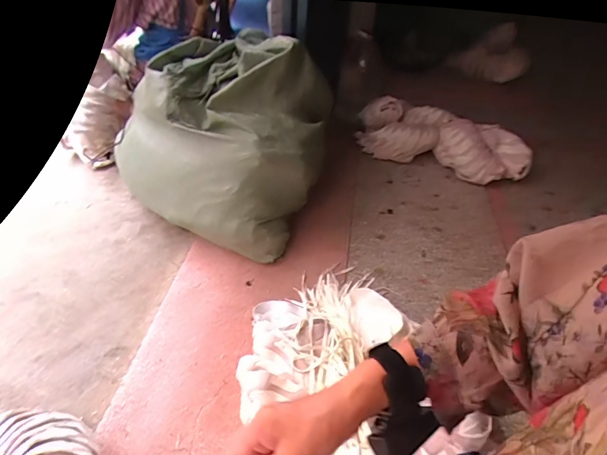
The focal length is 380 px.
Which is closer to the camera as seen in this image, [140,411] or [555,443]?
[555,443]

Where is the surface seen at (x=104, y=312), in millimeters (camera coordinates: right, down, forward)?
(-567, 241, 1075)

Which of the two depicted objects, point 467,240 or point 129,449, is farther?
point 467,240

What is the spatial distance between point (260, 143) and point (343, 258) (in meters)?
0.462

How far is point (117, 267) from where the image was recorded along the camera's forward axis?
1190mm

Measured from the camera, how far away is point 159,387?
0.902 m

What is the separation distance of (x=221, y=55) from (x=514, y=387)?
1246 millimetres

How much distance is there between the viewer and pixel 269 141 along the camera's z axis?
41.68 inches

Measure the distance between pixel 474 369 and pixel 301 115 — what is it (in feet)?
3.974

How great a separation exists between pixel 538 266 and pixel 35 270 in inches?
54.14

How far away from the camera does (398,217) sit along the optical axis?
4.665 feet

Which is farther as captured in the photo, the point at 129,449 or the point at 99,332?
the point at 99,332

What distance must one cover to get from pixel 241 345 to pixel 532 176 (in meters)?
1.467

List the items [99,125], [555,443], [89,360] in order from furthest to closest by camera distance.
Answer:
[99,125], [89,360], [555,443]

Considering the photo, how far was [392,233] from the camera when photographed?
4.447 feet

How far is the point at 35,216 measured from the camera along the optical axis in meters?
1.428

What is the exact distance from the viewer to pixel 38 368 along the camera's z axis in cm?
94.0

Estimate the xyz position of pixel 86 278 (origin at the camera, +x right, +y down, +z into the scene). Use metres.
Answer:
(-0.667, 0.157, 1.158)

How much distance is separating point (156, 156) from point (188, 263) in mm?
340

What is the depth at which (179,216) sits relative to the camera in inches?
46.43

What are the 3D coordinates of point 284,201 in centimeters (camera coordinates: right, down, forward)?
(-5.8, -7.9, 116.3)

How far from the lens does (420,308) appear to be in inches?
44.03

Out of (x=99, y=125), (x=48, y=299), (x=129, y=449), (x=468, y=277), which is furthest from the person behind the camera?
(x=99, y=125)
